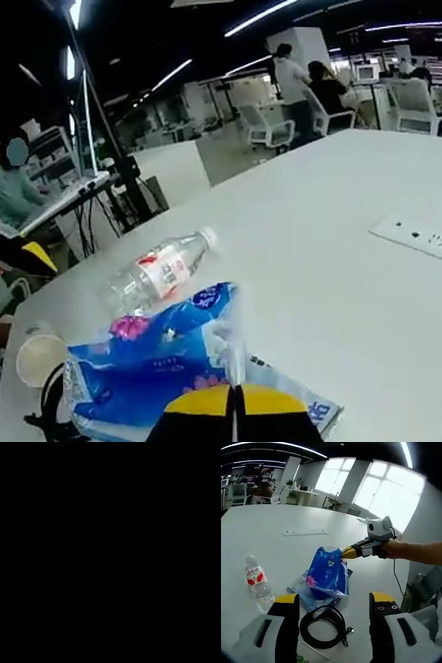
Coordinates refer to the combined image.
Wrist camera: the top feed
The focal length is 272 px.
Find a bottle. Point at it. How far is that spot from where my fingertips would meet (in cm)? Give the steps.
Where the fingertips would meet: at (249, 373), depth ≈ 12.8 cm
Bottle: at (158, 272), depth ≈ 31.8 cm
Forward = object depth - fingertip depth = 31.8 - 12.8 = 19.0 cm
Right of the fingertips ≈ -9.4 cm
Down from the fingertips ≈ -4.4 cm
Straight-line distance = sqrt(forward^2 + right^2 + down^2) = sqrt(19.0^2 + (-9.4)^2 + (-4.4)^2) = 21.6 cm
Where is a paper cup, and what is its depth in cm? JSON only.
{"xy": [40, 353], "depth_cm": 24.7}
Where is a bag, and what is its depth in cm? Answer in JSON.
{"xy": [145, 366], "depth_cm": 13.6}
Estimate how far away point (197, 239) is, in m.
0.361
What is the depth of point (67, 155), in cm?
413.5
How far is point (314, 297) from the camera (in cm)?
26.3
